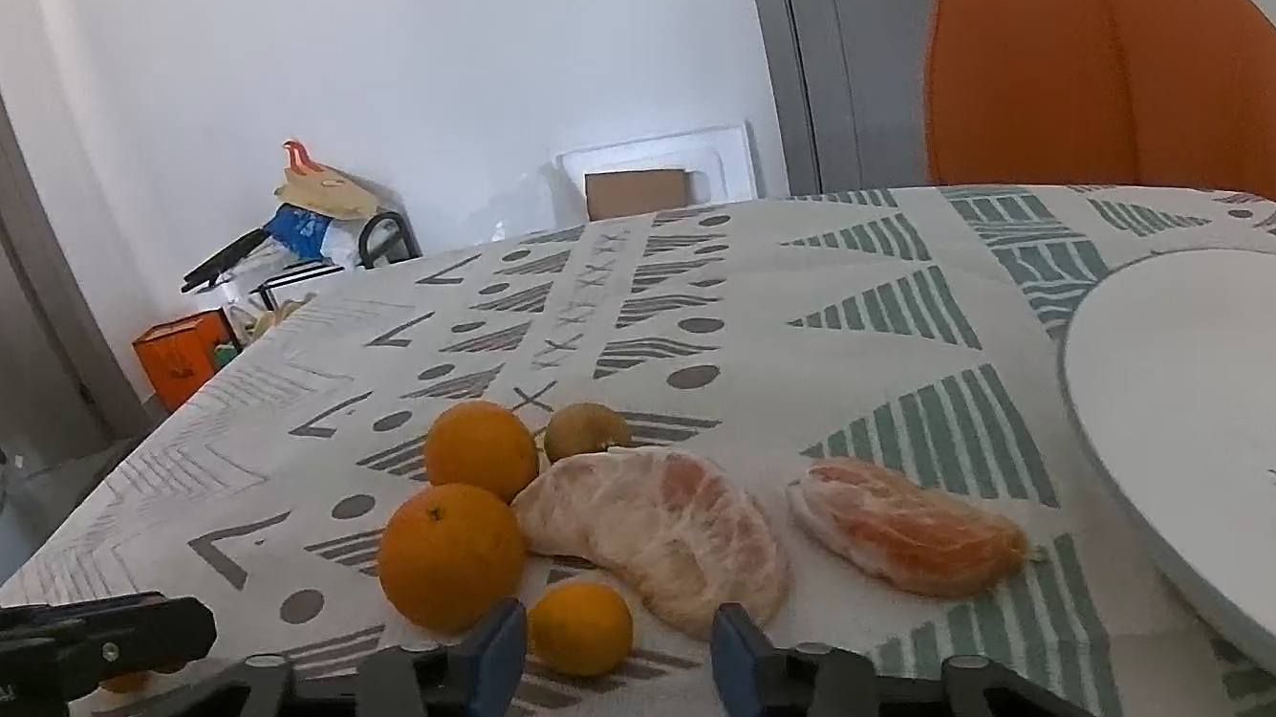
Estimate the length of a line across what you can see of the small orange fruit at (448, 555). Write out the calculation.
True span ≈ 4.3 cm
Edge pixels: (388, 598), (512, 511)
Apparent span = √((512 − 388)² + (598 − 511)²) = 151 px
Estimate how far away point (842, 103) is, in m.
1.388
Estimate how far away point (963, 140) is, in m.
0.506
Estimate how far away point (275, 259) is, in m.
1.737
